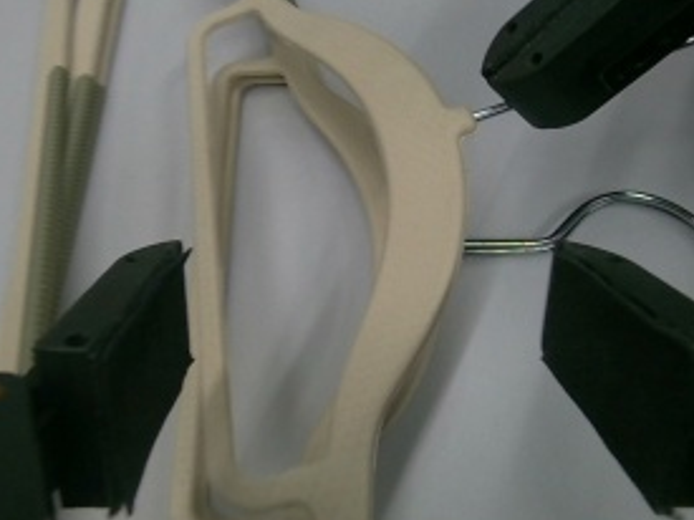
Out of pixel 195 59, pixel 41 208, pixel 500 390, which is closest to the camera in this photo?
pixel 500 390

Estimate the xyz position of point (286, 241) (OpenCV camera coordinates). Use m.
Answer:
(-0.018, -0.006, 0.164)

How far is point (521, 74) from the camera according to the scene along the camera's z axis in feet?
0.39

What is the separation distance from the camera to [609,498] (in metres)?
0.13

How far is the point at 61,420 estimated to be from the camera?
0.07 metres

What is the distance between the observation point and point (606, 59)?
4.47 inches

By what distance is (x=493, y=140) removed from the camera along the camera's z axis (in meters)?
0.18

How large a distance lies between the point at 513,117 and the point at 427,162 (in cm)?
7.0

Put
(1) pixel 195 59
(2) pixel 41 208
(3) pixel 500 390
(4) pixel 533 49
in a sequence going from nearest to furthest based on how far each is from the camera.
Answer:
(4) pixel 533 49 < (3) pixel 500 390 < (2) pixel 41 208 < (1) pixel 195 59

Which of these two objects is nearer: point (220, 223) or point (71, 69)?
point (220, 223)

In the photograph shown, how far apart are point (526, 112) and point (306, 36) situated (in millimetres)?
73

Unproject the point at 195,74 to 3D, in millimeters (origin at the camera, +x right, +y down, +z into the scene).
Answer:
(-55, -67, 193)

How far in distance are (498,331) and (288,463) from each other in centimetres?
6.5

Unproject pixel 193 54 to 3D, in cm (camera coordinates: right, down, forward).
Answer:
(-5.7, -7.7, 19.7)

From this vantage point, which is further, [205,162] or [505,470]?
[205,162]

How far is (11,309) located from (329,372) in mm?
93

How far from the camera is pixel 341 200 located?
0.17m

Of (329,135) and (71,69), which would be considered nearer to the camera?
(329,135)

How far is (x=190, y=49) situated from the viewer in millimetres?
199

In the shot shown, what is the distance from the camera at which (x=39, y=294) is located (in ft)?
0.50

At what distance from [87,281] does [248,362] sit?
0.06m

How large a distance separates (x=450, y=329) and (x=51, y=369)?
109mm

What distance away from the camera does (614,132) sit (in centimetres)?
18.0
